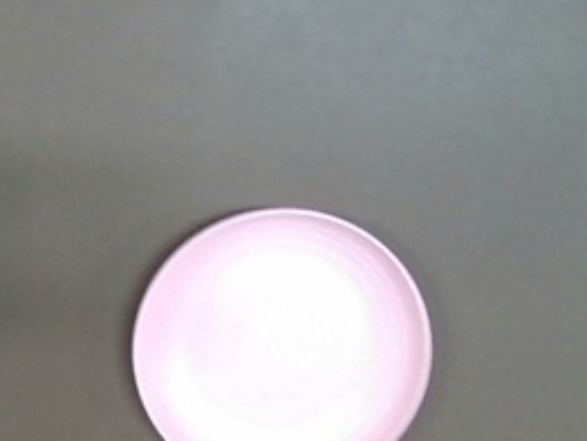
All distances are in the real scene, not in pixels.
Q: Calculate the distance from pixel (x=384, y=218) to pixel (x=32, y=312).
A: about 0.247 m
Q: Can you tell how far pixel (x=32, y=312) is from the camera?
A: about 0.577 m
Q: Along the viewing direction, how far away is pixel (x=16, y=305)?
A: about 0.575 m
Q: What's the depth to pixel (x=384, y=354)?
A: about 0.600 m
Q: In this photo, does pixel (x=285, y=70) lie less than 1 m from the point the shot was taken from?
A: yes
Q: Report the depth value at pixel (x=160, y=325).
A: about 0.576 m
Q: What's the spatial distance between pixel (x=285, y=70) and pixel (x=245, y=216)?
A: about 0.098 m
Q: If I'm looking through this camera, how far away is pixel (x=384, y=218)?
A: about 0.597 m
